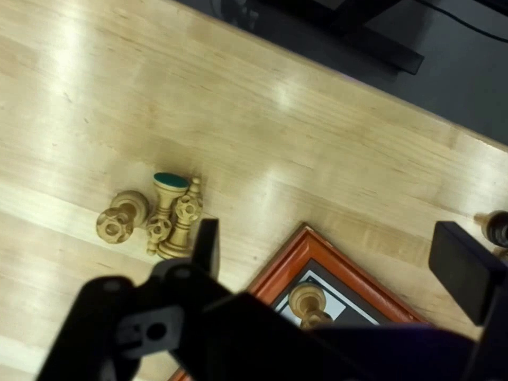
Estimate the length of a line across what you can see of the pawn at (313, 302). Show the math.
Physical span ≈ 2.9 cm
Edges: (291, 310), (325, 299)
Span in pixels = √((325 - 291)² + (310 - 299)²) = 36 px
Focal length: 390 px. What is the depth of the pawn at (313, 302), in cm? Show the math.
Distance from the camera = focal length × physical span / span in pixels = 390 × 2.9 / 36 = 31.4 cm
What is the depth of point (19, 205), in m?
0.314
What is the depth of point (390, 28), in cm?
124.1
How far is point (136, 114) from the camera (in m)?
0.306
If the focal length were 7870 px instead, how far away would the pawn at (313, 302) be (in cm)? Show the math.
Distance from the camera = focal length × physical span / span in pixels = 7870 × 2.9 / 36 = 634.0 cm
